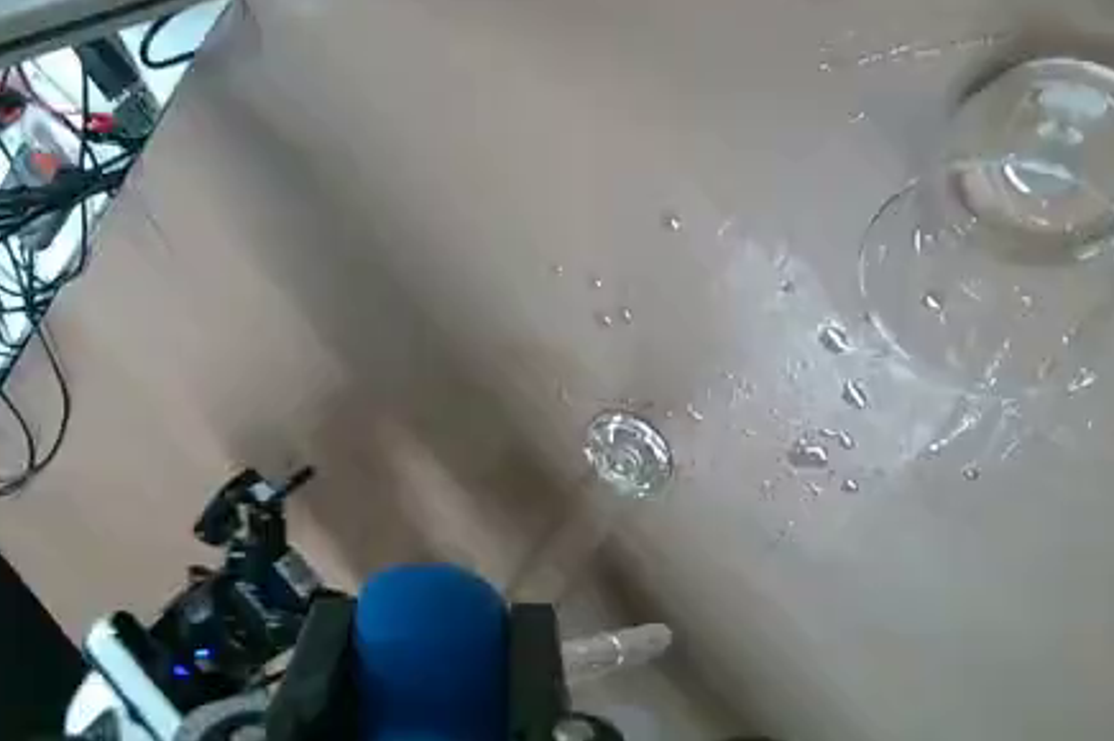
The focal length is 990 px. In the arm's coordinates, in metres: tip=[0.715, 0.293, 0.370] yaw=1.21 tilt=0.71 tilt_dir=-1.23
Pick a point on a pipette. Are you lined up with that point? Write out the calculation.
Pipette: pixel (433, 680)
Spot straight below the gripper: (951, 49)
Error right in the picture ~ 0.012 m (measured in the arm's xy plane; from this camera angle, the point appears left of the landing spot)
Error up in the picture ~ 0.017 m (measured in the arm's xy plane; from this camera angle, the point appears below the landing spot)
Picture right, in the arm's axes = (cos(yaw), sin(yaw)) = (cos(1.21), sin(1.21)) = (0.353, 0.936)
Picture up, in the arm's axes = (-sin(yaw), cos(yaw)) = (-0.936, 0.353)
Move = error right * picture right + error up * picture up = 0.012 * (0.353, 0.936) + 0.017 * (-0.936, 0.353) = (-0.012, 0.017) m
Goal = tip + move = (0.715, 0.293) + (-0.012, 0.017) = (0.703, 0.310) m
Length of the move = sqrt((-0.012)**2 + 0.017**2) = 0.021 m
Lined up (within 0.02 m)? 0.021 >= 0.02, so no
